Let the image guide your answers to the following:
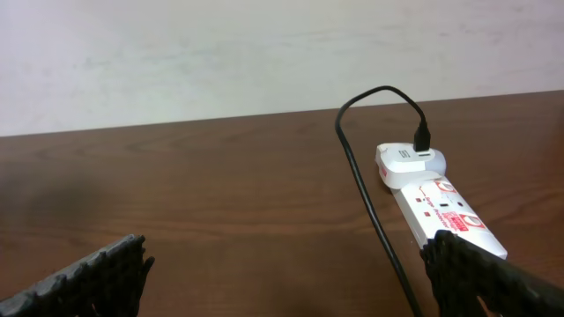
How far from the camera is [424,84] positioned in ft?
1.916

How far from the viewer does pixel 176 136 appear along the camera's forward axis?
1.916 feet

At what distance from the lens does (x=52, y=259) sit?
334mm

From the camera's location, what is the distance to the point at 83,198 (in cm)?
43.3

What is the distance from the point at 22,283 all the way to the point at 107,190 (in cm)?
16.0

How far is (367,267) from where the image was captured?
0.276 metres

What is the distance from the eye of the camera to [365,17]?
521 millimetres

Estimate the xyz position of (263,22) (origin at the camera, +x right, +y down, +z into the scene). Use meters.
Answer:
(-0.028, -0.249, 0.527)

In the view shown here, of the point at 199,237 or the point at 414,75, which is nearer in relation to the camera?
the point at 199,237

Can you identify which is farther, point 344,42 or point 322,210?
point 344,42

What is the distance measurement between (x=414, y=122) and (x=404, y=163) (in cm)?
21.2

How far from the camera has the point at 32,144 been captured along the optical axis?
0.627 meters

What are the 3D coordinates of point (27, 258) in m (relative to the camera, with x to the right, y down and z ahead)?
(-0.302, 0.122, 0.340)

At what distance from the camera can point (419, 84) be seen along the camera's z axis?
0.585 m

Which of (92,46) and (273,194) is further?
(92,46)

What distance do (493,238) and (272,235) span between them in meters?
0.218

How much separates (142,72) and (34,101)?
257mm

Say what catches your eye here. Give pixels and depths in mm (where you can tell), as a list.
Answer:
- white adapter (410, 163): 326 mm
- black cable (366, 194)
